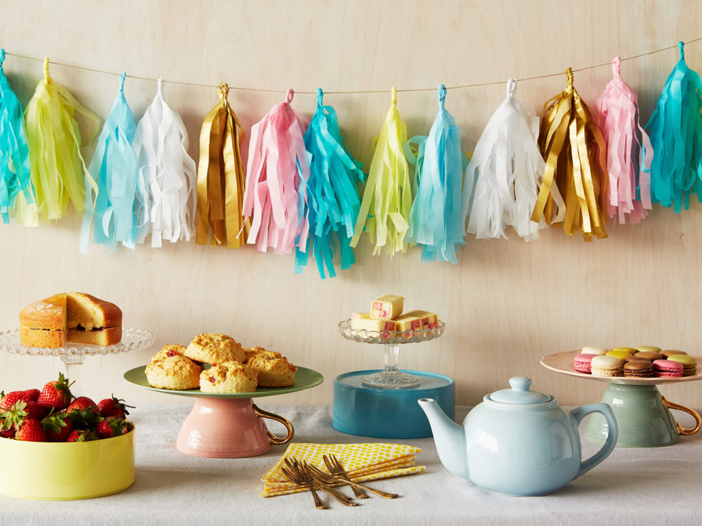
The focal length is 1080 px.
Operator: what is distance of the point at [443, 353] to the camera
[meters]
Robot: The point at [443, 353] sits about 1.68 m away.
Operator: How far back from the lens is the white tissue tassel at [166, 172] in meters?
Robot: Roughly 1.61 m.
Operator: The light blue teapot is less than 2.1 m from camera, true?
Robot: yes
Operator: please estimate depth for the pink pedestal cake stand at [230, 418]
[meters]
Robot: Its depth is about 1.43 m.
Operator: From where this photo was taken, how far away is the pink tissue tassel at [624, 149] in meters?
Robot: 1.60 m or so.
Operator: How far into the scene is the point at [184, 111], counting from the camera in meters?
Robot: 1.66 m or so.
